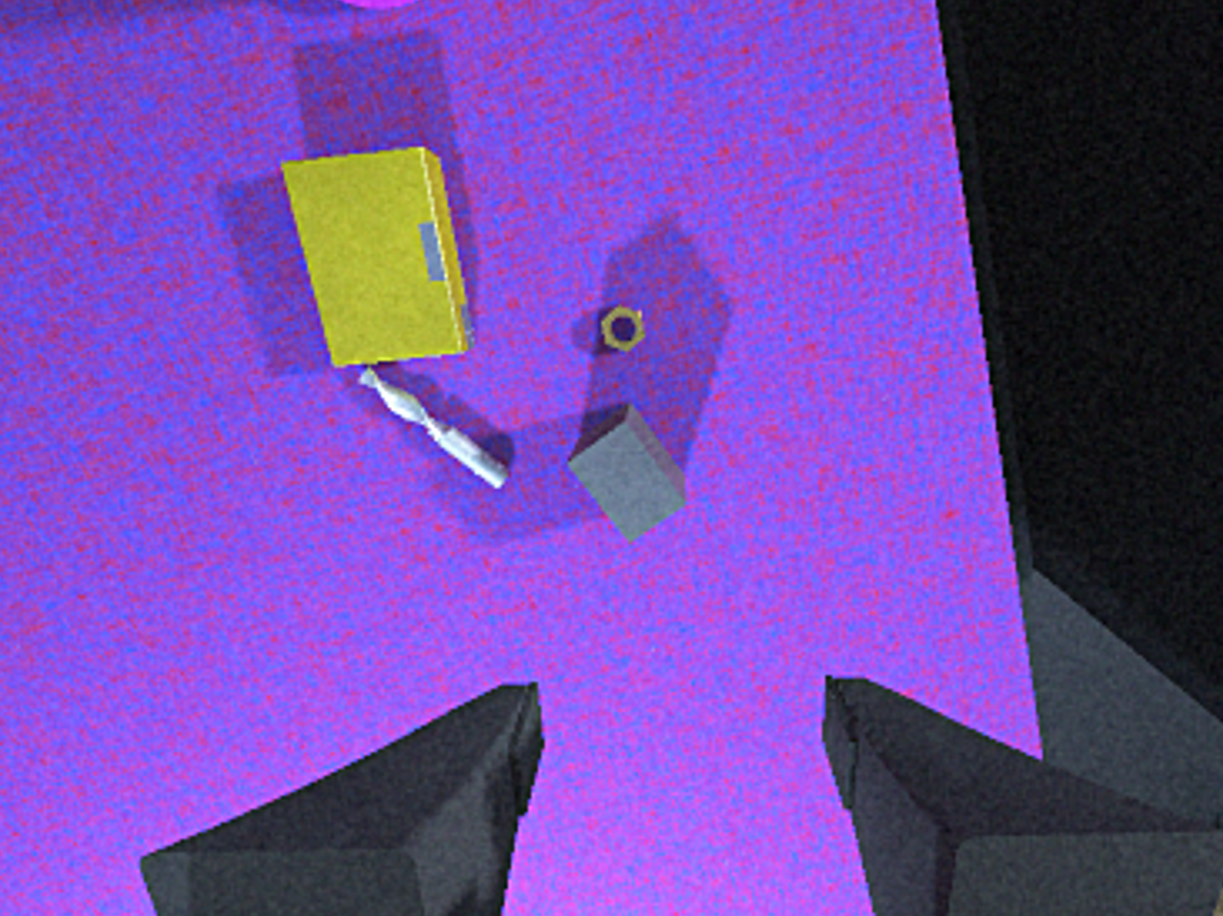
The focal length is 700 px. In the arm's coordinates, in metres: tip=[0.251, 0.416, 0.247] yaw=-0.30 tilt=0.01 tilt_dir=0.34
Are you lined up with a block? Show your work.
Block: pixel (629, 473)
Where the gripper would land: (670, 413)
Offset right in the picture ≈ -0.020 m
Offset up in the picture ≈ -0.017 m
Picture right, in the arm's axes = (cos(yaw), sin(yaw)) = (cos(-0.30), sin(-0.30)) = (0.955, -0.296)
Picture up, in the arm's axes = (-sin(yaw), cos(yaw)) = (0.296, 0.955)
Move = offset right × picture right + offset up × picture up = -0.020 × (0.955, -0.296) + (-0.017) × (0.296, 0.955) = (-0.024, -0.010) m
Goal = tip + move = (0.251, 0.416) + (-0.024, -0.010) = (0.227, 0.406) m
Distance to move = √((-0.024)² + (-0.010)²) = 0.026 m
Lined up (within 0.02 m)? 0.026 ≥ 0.02, so no
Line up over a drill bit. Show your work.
Drill bit: pixel (439, 432)
Where the gripper would land: (670, 413)
Offset right in the picture ≈ -0.119 m
Offset up in the picture ≈ -0.004 m
Picture right, in the arm's axes = (cos(yaw), sin(yaw)) = (cos(-0.30), sin(-0.30)) = (0.955, -0.296)
Picture up, in the arm's axes = (-sin(yaw), cos(yaw)) = (0.296, 0.955)
Move = offset right × picture right + offset up × picture up = -0.119 × (0.955, -0.296) + (-0.004) × (0.296, 0.955) = (-0.115, 0.031) m
Goal = tip + move = (0.251, 0.416) + (-0.115, 0.031) = (0.136, 0.447) m
Distance to move = √((-0.115)² + 0.031²) = 0.119 m
Lined up already (within 0.02 m)? 0.119 ≥ 0.02, so no
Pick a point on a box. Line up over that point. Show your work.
Box: pixel (382, 255)
Where the gripper would land: (670, 413)
Offset right in the picture ≈ -0.129 m
Offset up in the picture ≈ 0.081 m
Picture right, in the arm's axes = (cos(yaw), sin(yaw)) = (cos(-0.30), sin(-0.30)) = (0.955, -0.296)
Picture up, in the arm's axes = (-sin(yaw), cos(yaw)) = (0.296, 0.955)
Move = offset right × picture right + offset up × picture up = -0.129 × (0.955, -0.296) + 0.081 × (0.296, 0.955) = (-0.099, 0.116) m
Goal = tip + move = (0.251, 0.416) + (-0.099, 0.116) = (0.152, 0.532) m
Distance to move = √((-0.099)² + 0.116²) = 0.153 m
Lined up already (within 0.02 m)? 0.153 ≥ 0.02, so no
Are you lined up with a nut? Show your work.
Nut: pixel (613, 339)
Where the gripper would land: (670, 413)
Offset right in the picture ≈ -0.027 m
Offset up in the picture ≈ 0.040 m
Picture right, in the arm's axes = (cos(yaw), sin(yaw)) = (cos(-0.30), sin(-0.30)) = (0.955, -0.296)
Picture up, in the arm's axes = (-sin(yaw), cos(yaw)) = (0.296, 0.955)
Move = offset right × picture right + offset up × picture up = -0.027 × (0.955, -0.296) + 0.040 × (0.296, 0.955) = (-0.014, 0.046) m
Goal = tip + move = (0.251, 0.416) + (-0.014, 0.046) = (0.237, 0.462) m
Distance to move = √((-0.014)² + 0.046²) = 0.048 m
Lined up (within 0.02 m)? 0.048 ≥ 0.02, so no
